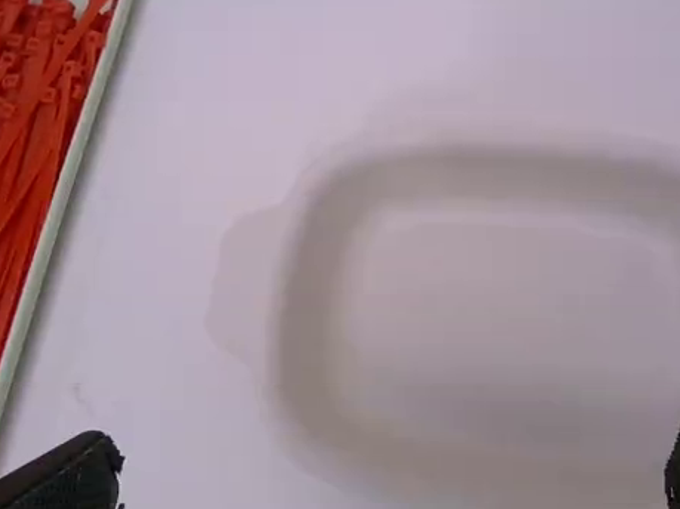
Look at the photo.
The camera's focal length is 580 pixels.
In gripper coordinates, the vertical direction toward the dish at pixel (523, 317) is down.
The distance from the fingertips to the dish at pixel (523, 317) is 16.5 centimetres.
